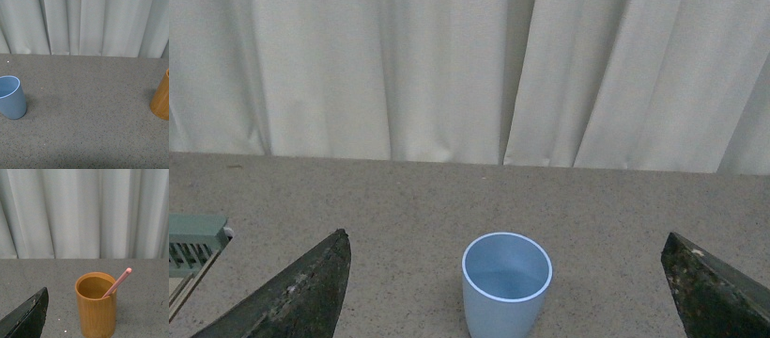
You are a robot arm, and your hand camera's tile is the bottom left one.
The axial distance from the jaws to the chopstick near (117, 283) is 5.5 inches.
To face the holder near (96, 309) head-on, the hand should translate 0.7 inches left and 7.2 inches down.
To be in line with the chopstick near (117, 283), the fingertips should slide 0.6 inches right.
